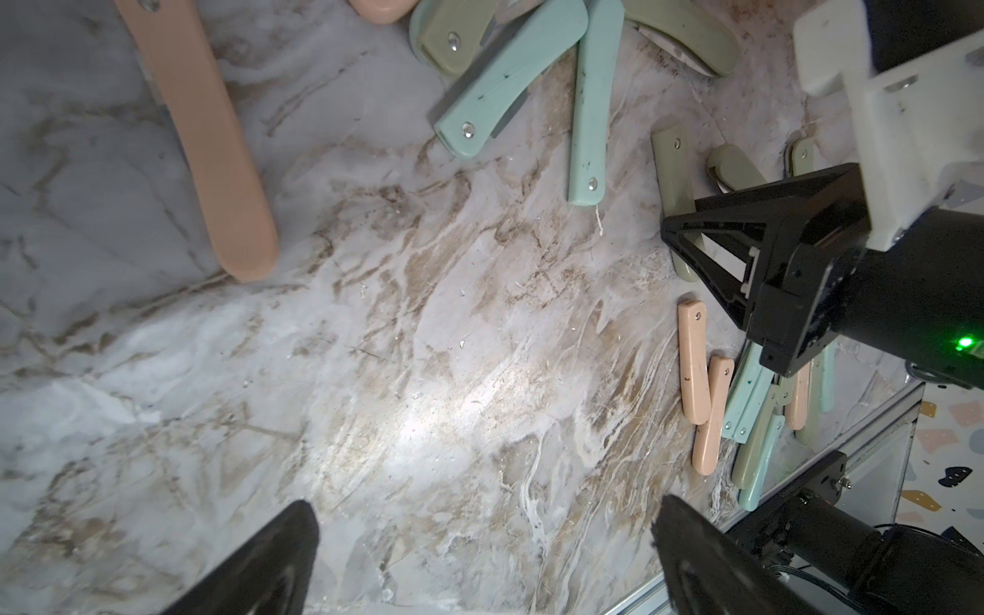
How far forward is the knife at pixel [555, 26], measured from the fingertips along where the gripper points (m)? approximately 0.148 m
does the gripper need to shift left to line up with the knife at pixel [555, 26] no
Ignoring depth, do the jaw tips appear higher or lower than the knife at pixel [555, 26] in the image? lower
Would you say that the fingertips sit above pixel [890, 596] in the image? yes
